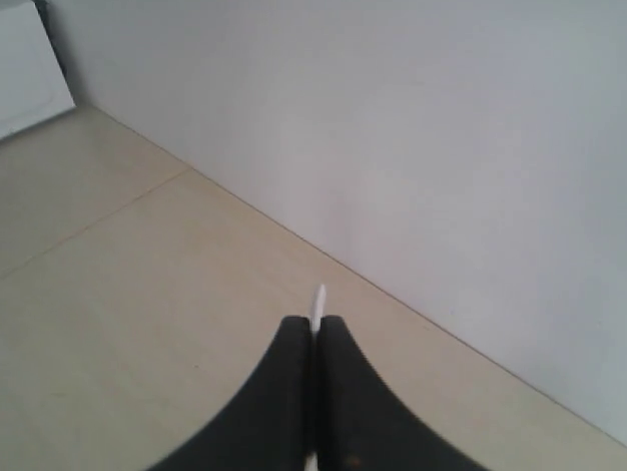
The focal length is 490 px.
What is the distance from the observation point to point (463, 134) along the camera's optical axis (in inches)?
20.00

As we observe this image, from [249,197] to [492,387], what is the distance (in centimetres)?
50.8

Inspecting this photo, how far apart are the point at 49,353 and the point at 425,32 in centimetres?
65.6

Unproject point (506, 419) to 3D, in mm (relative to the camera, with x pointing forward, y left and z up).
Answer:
(634, -241, -229)

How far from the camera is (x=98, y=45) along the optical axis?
989 mm

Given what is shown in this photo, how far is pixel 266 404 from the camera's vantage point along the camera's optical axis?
0.262 feet

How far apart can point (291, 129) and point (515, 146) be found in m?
0.328

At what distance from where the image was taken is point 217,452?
2.60 inches

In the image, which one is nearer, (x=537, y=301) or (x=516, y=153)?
(x=516, y=153)

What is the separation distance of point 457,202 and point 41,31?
943 mm

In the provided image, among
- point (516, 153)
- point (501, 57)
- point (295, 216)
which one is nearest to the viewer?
point (501, 57)

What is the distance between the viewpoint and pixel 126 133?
1.108 metres

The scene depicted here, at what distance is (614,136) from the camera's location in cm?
40.7

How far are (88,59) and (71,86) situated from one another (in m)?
0.213

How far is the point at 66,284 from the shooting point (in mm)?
807

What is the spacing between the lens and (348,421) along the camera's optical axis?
0.247ft

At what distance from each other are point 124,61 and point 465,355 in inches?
31.65

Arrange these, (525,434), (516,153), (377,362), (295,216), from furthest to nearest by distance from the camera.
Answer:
(295,216) → (377,362) → (525,434) → (516,153)

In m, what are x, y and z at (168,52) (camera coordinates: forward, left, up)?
(0.817, 0.242, 0.306)

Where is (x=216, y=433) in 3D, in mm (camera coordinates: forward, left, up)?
(71, 14, -28)

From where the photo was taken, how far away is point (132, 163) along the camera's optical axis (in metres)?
1.028

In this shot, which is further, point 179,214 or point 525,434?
point 179,214
